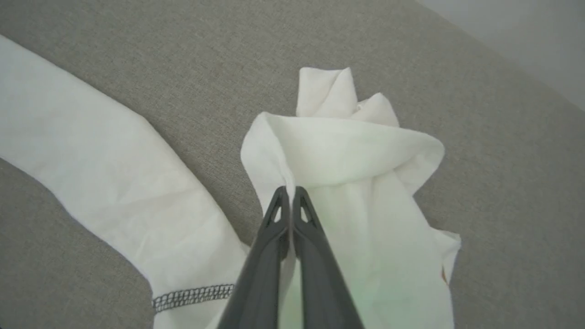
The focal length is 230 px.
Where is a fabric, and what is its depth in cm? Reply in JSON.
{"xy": [78, 140], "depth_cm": 16.3}
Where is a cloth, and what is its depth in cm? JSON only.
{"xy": [340, 151], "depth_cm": 14.7}
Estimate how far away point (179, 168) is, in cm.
15.9
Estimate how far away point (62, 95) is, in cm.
16.9
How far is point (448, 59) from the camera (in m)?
0.23
